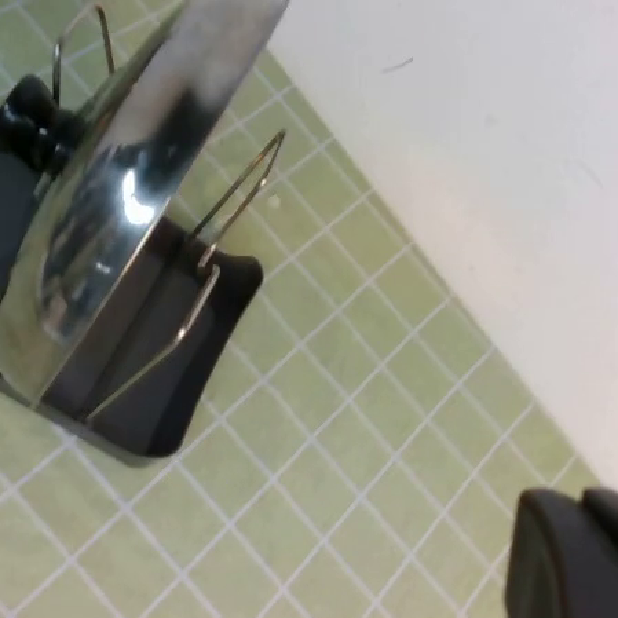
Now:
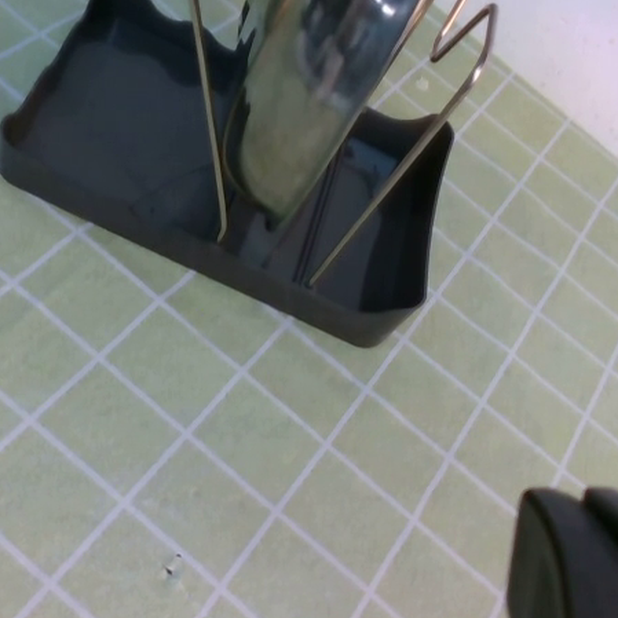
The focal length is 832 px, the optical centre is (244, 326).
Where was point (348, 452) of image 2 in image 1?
[91, 565]
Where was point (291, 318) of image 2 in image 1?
[74, 437]
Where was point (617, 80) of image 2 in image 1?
[453, 221]
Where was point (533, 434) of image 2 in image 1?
[268, 555]
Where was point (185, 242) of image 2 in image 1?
out of view
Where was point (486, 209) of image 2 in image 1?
[297, 334]
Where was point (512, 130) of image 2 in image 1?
[350, 251]
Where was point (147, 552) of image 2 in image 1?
out of view
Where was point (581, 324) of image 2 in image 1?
[351, 452]
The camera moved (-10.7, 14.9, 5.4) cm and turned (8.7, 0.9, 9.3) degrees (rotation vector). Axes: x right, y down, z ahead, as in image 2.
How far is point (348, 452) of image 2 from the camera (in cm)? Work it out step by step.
Match in image 1: (91, 565)
Lens distortion: small
Corrected for the turn = (91, 565) rotated by (-8.7, -0.9, -9.3) degrees = (122, 734)
Parallax in y = 734 - 452 = 282 px
Pixels from centre = 734 - 326 = 408 px
Depth = (focal length × move down - pixels from centre × move ahead) / parallax = (832 × 14.9 - 408 × 5.4) / 282 = (12396.8 - 2203.2) / 282 = 10193.6 / 282 = 36.1 cm
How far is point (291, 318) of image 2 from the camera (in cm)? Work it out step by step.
Match in image 1: (74, 437)
Lens distortion: small
Corrected for the turn = (74, 437) rotated by (-8.7, -0.9, -9.3) degrees = (86, 598)
Parallax in y = 598 - 318 = 280 px
Pixels from centre = 598 - 326 = 272 px
Depth = (focal length × move down - pixels from centre × move ahead) / parallax = (832 × 14.9 - 272 × 5.4) / 280 = (12396.8 - 1468.8) / 280 = 10928 / 280 = 39.0 cm
